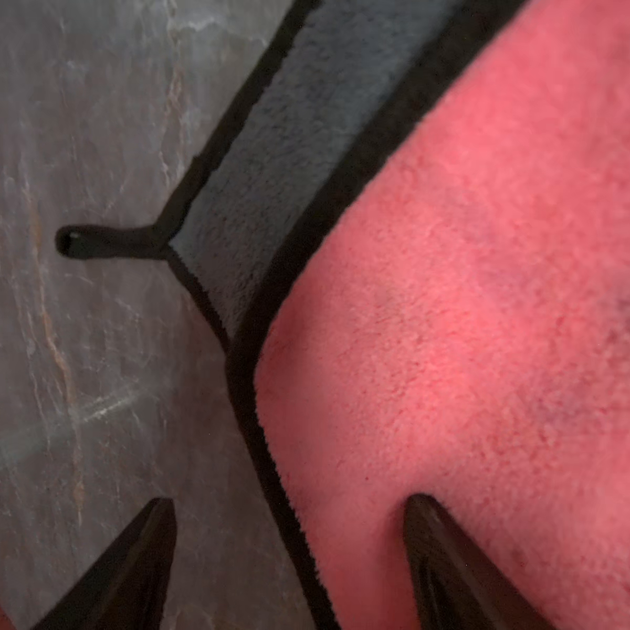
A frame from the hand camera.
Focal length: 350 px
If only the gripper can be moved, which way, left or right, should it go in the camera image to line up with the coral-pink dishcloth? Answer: right
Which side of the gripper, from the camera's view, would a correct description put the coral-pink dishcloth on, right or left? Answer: right
